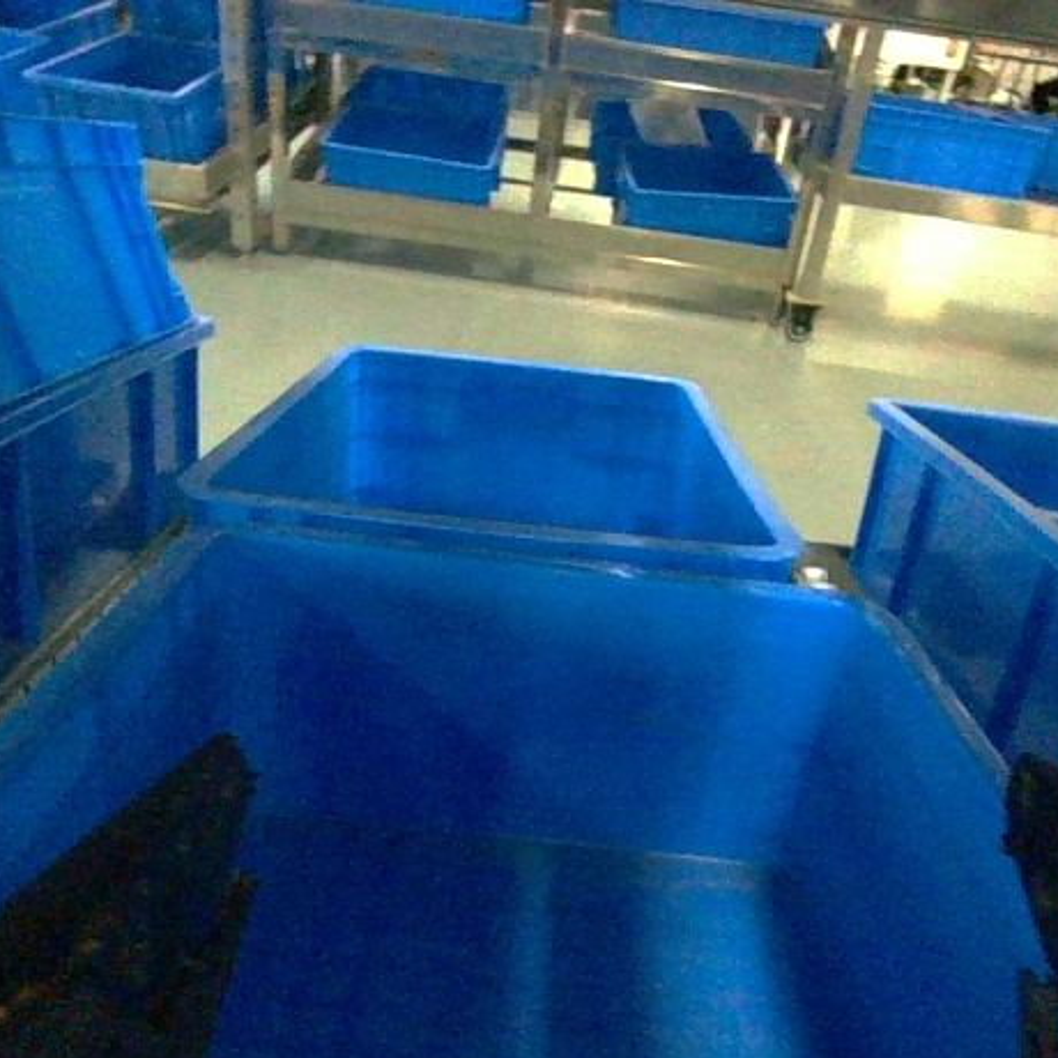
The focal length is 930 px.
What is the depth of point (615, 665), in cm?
44.1
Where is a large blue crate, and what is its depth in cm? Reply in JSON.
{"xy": [392, 442], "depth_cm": 85.4}
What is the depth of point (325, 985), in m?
0.393
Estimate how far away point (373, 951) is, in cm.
41.1
